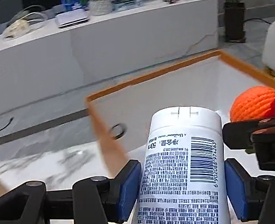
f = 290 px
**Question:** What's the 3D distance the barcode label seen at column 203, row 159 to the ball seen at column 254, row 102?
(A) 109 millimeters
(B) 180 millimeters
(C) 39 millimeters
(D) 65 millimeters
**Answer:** (D)

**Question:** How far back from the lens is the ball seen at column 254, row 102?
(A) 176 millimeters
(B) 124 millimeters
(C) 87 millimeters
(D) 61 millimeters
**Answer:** (A)

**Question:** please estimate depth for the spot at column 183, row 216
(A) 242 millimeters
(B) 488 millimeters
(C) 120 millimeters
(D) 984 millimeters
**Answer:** (C)

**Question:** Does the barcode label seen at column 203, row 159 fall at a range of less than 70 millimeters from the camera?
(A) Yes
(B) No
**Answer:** (B)

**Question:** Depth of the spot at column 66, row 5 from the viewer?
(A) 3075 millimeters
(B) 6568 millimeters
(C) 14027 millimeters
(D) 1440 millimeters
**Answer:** (D)

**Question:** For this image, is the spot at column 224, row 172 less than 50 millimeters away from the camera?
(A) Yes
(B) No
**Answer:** (B)

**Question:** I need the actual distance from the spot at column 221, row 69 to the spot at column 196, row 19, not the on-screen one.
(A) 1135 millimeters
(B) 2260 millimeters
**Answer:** (A)

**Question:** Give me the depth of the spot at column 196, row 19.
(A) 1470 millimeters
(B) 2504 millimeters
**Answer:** (A)

